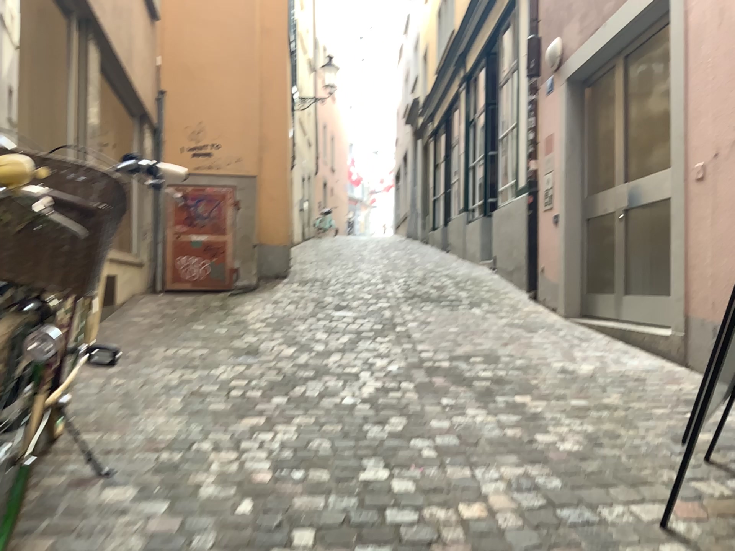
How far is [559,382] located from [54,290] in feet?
9.08

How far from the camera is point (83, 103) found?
13.8 feet

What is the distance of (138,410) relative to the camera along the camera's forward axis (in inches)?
111

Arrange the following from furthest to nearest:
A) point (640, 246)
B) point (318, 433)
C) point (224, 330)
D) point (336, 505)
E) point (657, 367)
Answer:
point (224, 330) → point (640, 246) → point (657, 367) → point (318, 433) → point (336, 505)

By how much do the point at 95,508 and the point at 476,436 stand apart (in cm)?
148

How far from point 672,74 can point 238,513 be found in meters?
3.68

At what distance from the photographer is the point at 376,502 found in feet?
6.46

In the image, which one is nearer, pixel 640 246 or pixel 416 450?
pixel 416 450

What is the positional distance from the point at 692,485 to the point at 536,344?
2.33 meters

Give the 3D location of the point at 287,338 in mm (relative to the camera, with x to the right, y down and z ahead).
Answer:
(-542, 459, 4484)

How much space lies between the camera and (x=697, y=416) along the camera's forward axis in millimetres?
1939

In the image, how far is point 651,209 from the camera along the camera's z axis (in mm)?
4188

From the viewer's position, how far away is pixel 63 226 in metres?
1.36

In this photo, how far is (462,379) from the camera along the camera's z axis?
3504 mm

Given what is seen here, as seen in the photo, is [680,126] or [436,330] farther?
[436,330]

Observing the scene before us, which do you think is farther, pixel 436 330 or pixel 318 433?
pixel 436 330

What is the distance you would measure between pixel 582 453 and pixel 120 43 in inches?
178

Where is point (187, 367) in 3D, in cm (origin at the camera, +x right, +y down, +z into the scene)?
(-102, 54, 360)

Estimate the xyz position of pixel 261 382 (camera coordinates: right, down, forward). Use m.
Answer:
(-0.55, 0.58, 3.36)

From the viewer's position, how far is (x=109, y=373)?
3.40 meters

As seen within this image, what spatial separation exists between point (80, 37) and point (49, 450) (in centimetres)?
295

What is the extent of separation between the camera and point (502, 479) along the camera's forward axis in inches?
85.2

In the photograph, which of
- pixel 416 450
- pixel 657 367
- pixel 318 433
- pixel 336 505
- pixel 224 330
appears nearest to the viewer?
pixel 336 505
